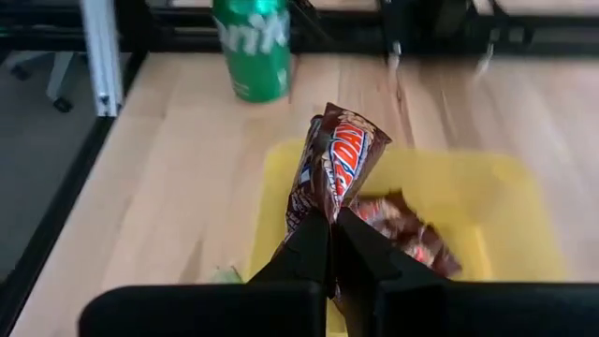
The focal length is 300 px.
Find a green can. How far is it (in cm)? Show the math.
Position in the image: (255, 49)
Opposite edges: (223, 52), (289, 50)
Apparent size = sqrt((289 - 223)^2 + (52 - 50)^2) = 66 px
Actual size: about 6.2 cm
Distance from the camera = focal length * actual size / apparent size = 300 * 6.2 / 66 = 28.2 cm
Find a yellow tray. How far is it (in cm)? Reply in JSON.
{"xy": [505, 200], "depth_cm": 22.0}
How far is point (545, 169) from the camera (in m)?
0.29
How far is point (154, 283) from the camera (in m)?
0.23
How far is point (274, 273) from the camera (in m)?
0.06
